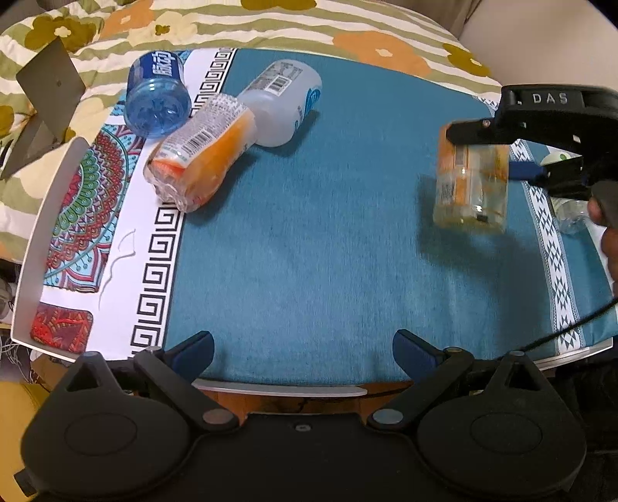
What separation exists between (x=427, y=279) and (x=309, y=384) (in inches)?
5.17

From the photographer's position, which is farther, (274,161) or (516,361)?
(274,161)

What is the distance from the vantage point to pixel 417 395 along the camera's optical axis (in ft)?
0.227

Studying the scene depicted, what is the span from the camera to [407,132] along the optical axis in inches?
11.21

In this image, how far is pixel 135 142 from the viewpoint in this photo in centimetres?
23.6

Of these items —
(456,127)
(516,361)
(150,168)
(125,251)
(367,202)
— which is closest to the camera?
(516,361)

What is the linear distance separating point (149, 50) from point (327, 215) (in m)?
0.784

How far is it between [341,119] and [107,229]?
0.836 feet

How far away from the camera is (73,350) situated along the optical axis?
0.160 m

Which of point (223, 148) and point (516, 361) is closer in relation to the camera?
point (516, 361)

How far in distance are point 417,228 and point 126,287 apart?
0.829 ft

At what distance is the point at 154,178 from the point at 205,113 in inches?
2.49

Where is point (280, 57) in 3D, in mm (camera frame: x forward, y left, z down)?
(306, 30, -279)

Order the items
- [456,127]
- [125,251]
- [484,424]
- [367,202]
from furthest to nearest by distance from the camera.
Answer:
[367,202] > [125,251] > [456,127] > [484,424]

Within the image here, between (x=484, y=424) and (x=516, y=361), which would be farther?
(x=516, y=361)

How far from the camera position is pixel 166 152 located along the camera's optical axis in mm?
169

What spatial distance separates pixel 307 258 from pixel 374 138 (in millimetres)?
155

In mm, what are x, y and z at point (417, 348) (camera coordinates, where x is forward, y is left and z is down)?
(116, -50, 35)

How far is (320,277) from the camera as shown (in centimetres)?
22.0

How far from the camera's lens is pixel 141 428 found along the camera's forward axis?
0.166 feet

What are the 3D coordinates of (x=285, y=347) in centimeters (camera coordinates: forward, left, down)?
(20.0, 1.2, 5.6)

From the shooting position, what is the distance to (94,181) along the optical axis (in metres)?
0.213

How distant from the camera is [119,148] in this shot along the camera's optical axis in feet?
0.762
